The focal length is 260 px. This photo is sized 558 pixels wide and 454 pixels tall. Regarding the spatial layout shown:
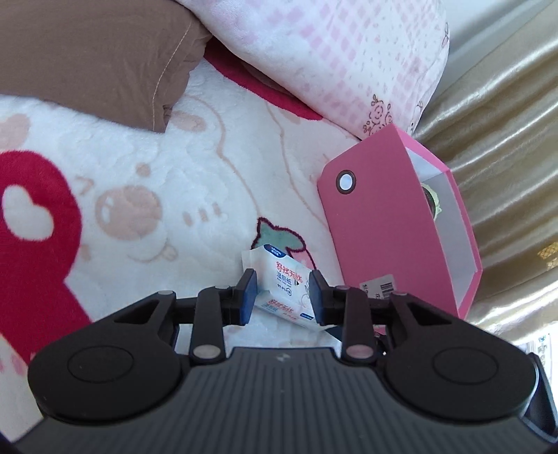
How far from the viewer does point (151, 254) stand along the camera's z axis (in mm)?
150

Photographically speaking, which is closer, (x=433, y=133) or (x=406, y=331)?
(x=406, y=331)

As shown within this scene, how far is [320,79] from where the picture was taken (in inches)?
10.88

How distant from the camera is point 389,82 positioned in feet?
1.21

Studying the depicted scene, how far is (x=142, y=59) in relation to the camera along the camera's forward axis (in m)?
0.15

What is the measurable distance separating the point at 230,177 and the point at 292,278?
98mm

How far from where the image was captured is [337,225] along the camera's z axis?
10.72 inches

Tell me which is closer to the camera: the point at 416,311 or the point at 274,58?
the point at 416,311

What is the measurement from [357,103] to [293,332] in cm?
32.6

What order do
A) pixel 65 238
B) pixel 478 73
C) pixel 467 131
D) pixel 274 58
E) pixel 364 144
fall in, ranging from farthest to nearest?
pixel 467 131
pixel 478 73
pixel 364 144
pixel 274 58
pixel 65 238

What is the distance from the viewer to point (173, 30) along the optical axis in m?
0.15

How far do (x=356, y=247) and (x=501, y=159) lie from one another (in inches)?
27.62

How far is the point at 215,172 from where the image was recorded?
0.673 ft

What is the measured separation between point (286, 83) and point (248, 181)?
13.4 centimetres

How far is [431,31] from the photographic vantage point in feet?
1.13

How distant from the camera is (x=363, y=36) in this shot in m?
0.27

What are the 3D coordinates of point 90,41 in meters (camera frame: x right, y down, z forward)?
(-0.129, -0.118, 0.109)

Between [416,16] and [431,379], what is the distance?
1.624 ft

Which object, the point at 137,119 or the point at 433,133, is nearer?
the point at 137,119

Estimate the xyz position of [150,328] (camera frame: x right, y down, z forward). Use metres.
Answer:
(-0.039, 0.033, 0.065)

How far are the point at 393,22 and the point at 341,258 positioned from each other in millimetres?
351

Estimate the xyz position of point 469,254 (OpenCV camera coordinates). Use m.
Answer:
(0.343, 0.071, 0.382)

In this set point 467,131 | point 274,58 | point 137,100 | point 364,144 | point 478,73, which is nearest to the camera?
point 137,100
